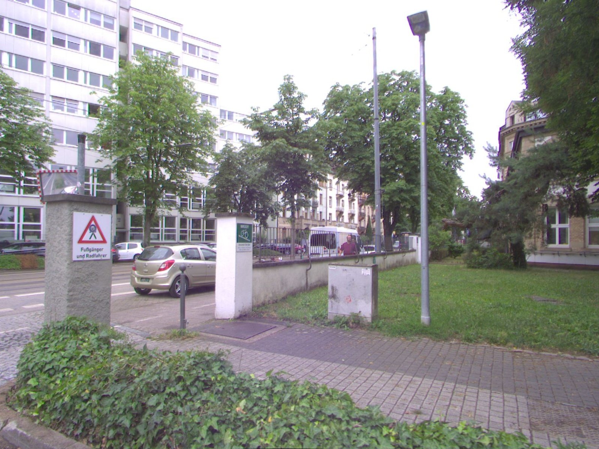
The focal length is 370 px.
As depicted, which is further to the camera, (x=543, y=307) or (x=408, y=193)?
(x=408, y=193)

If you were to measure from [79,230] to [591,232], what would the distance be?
24487mm

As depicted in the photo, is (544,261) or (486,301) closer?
(486,301)

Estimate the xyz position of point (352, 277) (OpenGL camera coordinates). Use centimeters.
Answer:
(89, -85, -619)

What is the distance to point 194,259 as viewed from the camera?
1083 centimetres

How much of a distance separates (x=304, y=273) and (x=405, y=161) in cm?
2091

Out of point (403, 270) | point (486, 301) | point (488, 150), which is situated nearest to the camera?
point (486, 301)

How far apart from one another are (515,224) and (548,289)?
21.4 ft

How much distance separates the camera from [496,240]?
1670 centimetres

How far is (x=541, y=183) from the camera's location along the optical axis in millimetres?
14972

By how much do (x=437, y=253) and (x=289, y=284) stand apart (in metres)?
20.0

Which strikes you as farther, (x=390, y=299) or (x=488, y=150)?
(x=488, y=150)

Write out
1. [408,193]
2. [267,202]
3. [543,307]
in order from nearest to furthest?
[543,307] < [408,193] < [267,202]

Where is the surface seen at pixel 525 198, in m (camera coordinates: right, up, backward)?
(9.33, 1.02, -15.71)

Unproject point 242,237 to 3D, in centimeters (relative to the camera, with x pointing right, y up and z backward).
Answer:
(-106, -23, -673)

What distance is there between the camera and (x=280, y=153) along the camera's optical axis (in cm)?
1623

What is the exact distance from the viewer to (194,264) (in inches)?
425

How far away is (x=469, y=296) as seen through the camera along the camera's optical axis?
9.13 meters

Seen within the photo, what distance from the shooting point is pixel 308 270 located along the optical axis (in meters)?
9.29

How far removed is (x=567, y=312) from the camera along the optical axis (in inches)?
277

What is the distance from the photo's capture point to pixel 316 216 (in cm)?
7181

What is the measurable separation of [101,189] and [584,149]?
114ft

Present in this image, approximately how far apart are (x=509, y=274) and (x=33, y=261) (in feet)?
78.0
